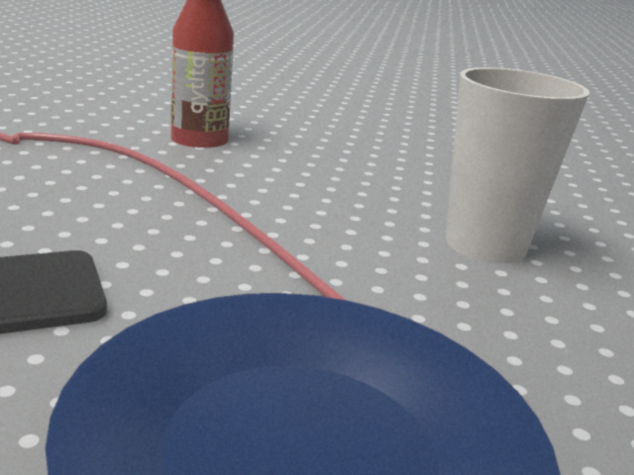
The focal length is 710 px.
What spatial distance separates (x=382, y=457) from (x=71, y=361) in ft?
0.486

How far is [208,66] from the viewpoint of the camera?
1.917ft

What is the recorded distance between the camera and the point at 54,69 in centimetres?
81.1

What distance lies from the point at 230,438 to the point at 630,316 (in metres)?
0.260

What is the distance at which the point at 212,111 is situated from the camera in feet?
1.978

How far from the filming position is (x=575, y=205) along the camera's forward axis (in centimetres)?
58.0

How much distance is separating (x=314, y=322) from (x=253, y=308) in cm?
3.1

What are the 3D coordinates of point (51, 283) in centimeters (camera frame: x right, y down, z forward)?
(-14.0, 2.4, 36.8)

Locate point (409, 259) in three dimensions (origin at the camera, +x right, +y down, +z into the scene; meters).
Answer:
(0.059, 0.014, 0.458)

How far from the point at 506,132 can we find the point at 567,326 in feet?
0.383

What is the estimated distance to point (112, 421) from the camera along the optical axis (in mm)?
273

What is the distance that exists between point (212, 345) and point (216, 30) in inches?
13.10

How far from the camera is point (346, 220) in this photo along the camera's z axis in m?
0.505

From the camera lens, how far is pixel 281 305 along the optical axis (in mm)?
356

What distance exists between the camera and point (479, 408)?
30.5cm

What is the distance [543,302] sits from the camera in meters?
0.426

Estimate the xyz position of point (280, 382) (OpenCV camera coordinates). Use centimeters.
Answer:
(-1.6, 6.6, 32.1)
